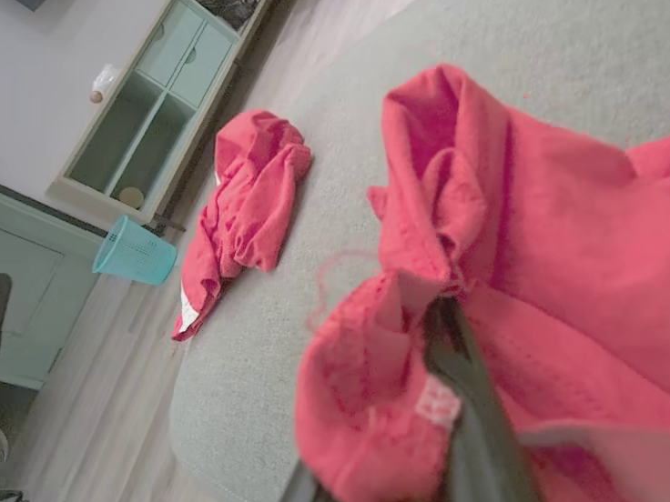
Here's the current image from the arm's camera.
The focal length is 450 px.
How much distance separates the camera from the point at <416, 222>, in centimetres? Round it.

10 cm

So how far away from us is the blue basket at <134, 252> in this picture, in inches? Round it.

77 in

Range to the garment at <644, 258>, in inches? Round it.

4 in

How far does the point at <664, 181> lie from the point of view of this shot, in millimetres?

116 mm

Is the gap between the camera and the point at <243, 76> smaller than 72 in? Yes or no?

no

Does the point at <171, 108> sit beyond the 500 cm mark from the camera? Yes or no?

no

